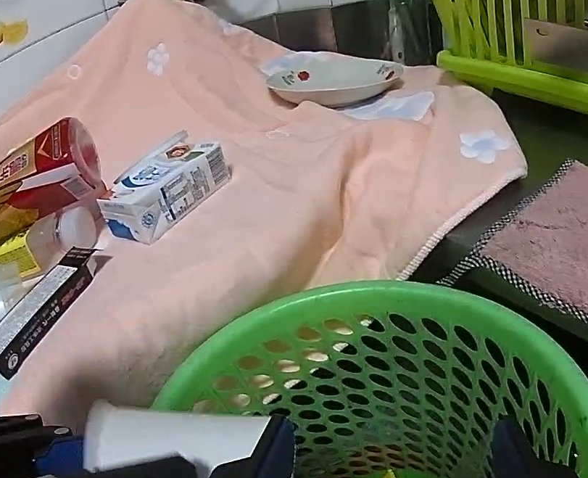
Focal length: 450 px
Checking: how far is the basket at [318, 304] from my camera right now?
The basket at [318, 304] sits about 30.8 cm away.
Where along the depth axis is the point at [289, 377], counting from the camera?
Close to 32.5 cm.
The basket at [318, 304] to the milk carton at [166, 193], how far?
Best guess: 15.8 cm.
